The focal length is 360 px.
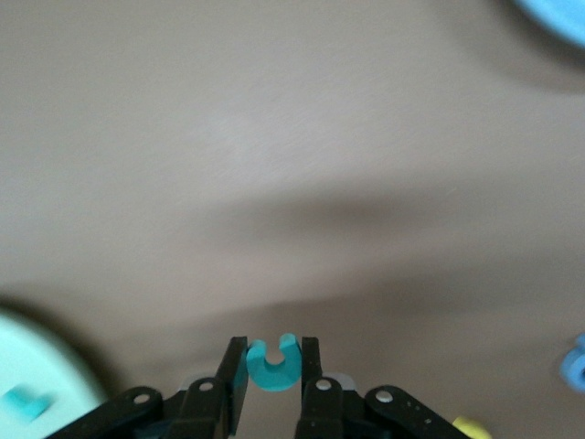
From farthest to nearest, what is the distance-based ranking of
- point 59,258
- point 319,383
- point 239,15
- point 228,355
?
1. point 59,258
2. point 239,15
3. point 228,355
4. point 319,383

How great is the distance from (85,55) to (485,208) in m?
0.250

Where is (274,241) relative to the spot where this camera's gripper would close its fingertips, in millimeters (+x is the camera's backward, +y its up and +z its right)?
(-51, 51, -2)

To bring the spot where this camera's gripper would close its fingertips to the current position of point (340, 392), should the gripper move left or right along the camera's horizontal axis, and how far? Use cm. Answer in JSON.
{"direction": "right", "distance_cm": 2.5}

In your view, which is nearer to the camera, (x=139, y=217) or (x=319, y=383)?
(x=319, y=383)

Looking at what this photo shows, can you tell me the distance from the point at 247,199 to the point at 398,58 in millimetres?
117

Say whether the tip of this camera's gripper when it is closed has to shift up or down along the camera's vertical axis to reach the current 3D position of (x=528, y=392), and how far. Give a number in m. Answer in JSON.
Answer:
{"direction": "down", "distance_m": 0.044}

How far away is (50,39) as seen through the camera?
0.668ft

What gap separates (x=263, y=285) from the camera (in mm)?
219

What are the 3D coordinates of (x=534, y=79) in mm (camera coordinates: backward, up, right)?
(-195, 80, 132)

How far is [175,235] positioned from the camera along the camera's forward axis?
0.217 metres

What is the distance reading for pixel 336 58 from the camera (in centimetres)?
19.8

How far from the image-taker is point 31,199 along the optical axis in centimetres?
21.8

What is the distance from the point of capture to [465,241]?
210mm

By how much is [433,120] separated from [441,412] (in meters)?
0.182

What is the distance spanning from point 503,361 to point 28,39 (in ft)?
1.128

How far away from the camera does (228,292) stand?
22.0 centimetres

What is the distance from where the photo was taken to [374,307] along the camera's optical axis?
0.715 feet

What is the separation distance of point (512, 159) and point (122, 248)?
238 mm

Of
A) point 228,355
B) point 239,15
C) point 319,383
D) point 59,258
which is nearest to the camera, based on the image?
point 319,383

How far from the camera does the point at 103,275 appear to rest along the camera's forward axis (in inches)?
8.75

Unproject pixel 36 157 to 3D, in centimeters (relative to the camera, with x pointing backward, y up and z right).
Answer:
(-21.4, 4.0, -15.8)

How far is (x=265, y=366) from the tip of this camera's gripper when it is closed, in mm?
16

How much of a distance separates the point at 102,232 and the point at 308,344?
0.489 ft

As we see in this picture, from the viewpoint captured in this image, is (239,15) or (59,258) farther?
(59,258)

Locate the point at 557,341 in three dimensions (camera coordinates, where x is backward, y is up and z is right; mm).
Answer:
(-216, -73, 161)

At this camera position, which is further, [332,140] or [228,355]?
[332,140]
